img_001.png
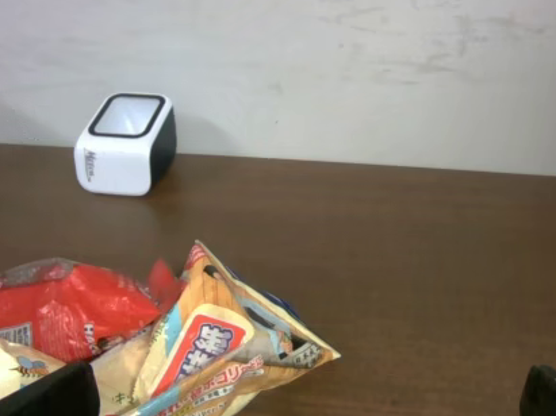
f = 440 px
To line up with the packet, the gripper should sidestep left.
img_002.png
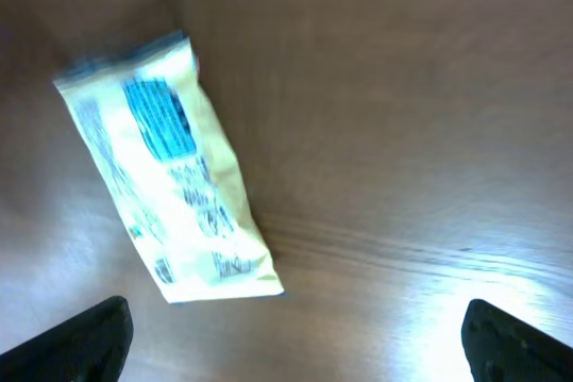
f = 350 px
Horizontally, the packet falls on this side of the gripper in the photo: left
